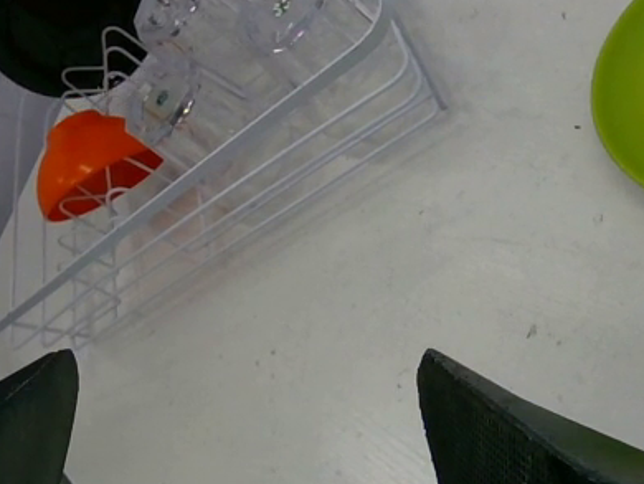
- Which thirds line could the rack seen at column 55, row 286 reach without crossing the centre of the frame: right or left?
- left
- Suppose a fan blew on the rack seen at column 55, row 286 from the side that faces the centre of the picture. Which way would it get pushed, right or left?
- left
